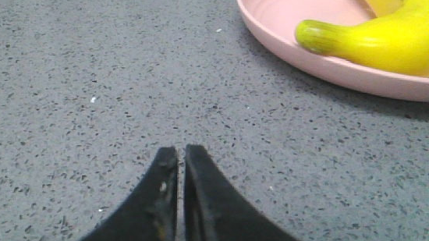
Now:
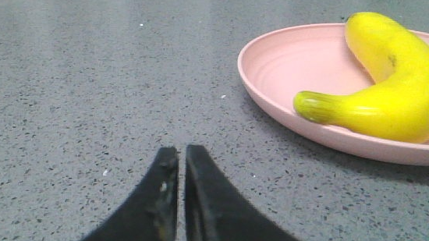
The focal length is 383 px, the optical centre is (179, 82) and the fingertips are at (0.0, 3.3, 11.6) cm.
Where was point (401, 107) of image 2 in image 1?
[409, 38]
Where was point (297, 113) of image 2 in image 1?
[298, 44]
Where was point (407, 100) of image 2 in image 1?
[416, 31]
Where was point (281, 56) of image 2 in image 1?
out of view
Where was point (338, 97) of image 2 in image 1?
[343, 27]
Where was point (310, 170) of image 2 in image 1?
[305, 103]
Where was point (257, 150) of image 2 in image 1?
[253, 83]
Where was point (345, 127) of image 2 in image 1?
[347, 59]
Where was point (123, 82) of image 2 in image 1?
[113, 12]
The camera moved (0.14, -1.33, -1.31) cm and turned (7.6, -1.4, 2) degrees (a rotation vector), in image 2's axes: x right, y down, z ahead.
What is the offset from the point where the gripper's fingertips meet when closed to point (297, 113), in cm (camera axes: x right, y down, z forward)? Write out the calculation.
In image 1: (298, 44)
Lens distortion: small
Without the rotation = (298, 44) rotated by (-7.6, 1.4, -2) degrees = (307, 91)
Shift in y = 91 - 113 = -22 px
Pixels from centre = 91 - 82 = 9 px
Depth = (focal length * move down - pixels from centre * move ahead) / shift = (383 * (-1.33) - 9 * (-1.31)) / (-22) = (-509.39 - (-11.79)) / (-22) = -497.6 / (-22) = 22.6 cm
Right of the camera = (x - centre x) * depth / focal length = (297 - 179) * 22.6 / 383 = 7.0 cm
Down from the camera = (y - centre y) * depth / focal length = (113 - 82) * 22.6 / 383 = 1.8 cm
Offset = (right, down, depth) - fingertips = (7.0, 1.8, 22.6) - (0.0, 3.3, 11.6) = (7.0, -1.5, 11.0) cm
Between the fingers? no
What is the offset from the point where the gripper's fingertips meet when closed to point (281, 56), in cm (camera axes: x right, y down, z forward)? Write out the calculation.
In image 1: out of view, so can't triangulate
Depth by eye ≈ 34.2 cm
Right of the camera = (x - centre x) * depth / focal length = (281 - 179) * 34.2 / 383 = 9.1 cm
Down from the camera = (y - centre y) * depth / focal length = (56 - 82) * 34.2 / 383 = -2.3 cm
Offset = (right, down, depth) - fingertips = (9.1, -2.3, 34.2) - (0.0, 3.3, 11.6) = (9.1, -5.6, 22.6) cm
Between the fingers? no
